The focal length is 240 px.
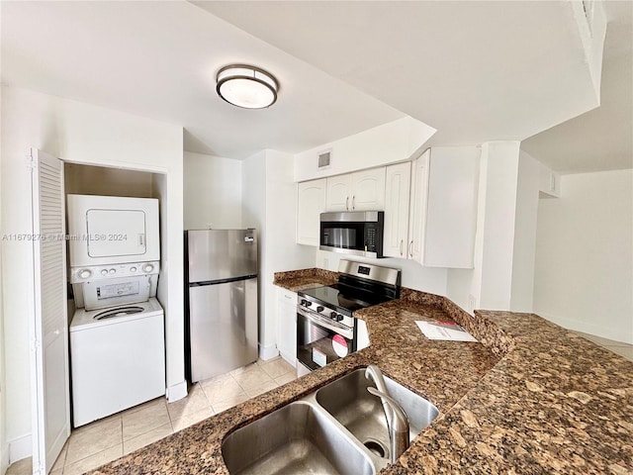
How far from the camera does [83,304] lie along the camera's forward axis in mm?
2230

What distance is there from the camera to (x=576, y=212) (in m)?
3.62

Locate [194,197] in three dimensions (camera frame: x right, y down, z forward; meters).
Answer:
(-1.57, -0.52, 3.15)

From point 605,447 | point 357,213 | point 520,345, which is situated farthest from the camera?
point 357,213

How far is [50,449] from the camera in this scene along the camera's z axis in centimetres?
160

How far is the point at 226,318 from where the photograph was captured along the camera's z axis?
2.62 meters

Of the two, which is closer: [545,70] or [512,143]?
[545,70]

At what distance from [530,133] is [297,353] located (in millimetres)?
2657

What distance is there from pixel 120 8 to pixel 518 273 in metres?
3.10

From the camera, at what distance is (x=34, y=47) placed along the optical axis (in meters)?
1.24

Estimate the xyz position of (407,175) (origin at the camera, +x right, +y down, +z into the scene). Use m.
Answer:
(0.77, -0.52, 2.04)

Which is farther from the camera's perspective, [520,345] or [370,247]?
[370,247]

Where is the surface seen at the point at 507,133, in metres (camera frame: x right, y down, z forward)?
(1.12, -0.61, 1.43)

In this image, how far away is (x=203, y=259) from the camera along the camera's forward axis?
2.45 metres

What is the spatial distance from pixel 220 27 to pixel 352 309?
1991 millimetres

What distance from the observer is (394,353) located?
4.35ft

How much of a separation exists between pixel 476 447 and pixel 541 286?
4.74 meters

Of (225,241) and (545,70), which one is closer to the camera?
(545,70)

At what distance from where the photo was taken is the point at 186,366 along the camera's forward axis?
2.52 meters

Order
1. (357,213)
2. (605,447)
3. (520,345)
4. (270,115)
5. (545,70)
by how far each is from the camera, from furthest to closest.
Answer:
(357,213), (270,115), (520,345), (545,70), (605,447)

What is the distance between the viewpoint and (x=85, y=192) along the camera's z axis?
2.49 meters

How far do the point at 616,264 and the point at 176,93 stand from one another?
5.55m

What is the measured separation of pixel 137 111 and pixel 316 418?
243 centimetres
